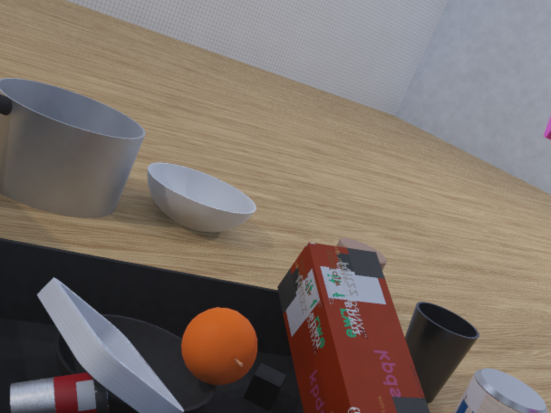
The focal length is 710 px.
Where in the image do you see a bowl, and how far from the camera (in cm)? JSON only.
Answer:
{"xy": [198, 192], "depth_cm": 114.1}

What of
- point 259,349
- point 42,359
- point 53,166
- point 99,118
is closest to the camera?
point 42,359

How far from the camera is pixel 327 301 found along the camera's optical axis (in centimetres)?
60.2

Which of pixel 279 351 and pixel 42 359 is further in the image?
pixel 279 351

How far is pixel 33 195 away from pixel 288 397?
413mm

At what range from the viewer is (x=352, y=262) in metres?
0.65

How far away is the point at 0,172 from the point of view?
0.88 meters

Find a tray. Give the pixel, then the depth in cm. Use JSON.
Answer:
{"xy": [104, 360], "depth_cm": 44.1}

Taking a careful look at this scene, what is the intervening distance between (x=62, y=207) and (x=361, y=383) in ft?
1.61

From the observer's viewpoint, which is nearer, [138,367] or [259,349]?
[138,367]

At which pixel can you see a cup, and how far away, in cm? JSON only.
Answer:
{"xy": [438, 345], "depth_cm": 77.9}

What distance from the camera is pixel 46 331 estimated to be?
0.63 m

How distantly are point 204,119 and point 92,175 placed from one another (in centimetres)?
105.4

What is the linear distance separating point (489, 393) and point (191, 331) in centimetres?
24.9

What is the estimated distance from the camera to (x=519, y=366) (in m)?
1.06

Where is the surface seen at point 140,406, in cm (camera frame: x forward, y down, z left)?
(45.9, 12.9, 8.7)

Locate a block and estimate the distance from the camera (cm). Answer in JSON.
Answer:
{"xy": [265, 387], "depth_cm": 64.8}

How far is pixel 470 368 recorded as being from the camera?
972mm

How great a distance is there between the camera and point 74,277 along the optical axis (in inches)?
24.81

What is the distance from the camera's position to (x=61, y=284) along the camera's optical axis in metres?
0.55

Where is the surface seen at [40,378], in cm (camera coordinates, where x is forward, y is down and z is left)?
(56.0, 13.5, 18.5)
